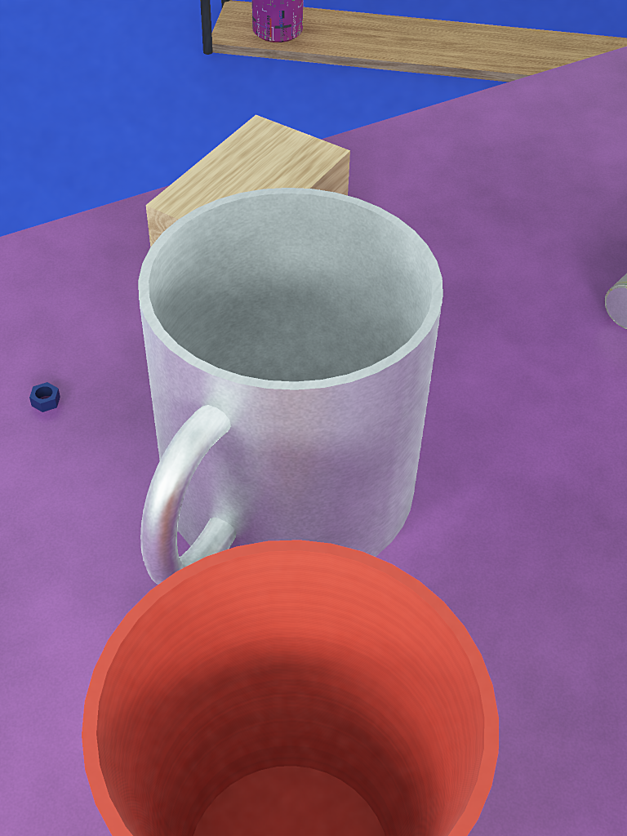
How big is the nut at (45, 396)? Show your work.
Actual size ≈ 1.1 cm
Edges: (30, 401), (59, 392)
Apparent size = √((59 - 30)² + (401 - 392)²) = 30 px
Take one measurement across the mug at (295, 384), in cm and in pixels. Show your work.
Actual size ≈ 8.4 cm
Edges: (150, 386), (429, 384)
Apparent size = √((429 - 150)² + (386 - 384)²) = 279 px
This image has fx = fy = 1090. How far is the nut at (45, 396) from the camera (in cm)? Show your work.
Distance from the camera = focal length · actual size / apparent size = 1090 · 1.1 / 30 = 40.0 cm
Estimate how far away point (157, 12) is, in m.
1.995
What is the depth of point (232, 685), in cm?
28.3
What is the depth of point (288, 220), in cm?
35.6
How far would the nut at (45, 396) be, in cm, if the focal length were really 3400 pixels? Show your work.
Distance from the camera = focal length · actual size / apparent size = 3400 · 1.1 / 30 = 124.7 cm
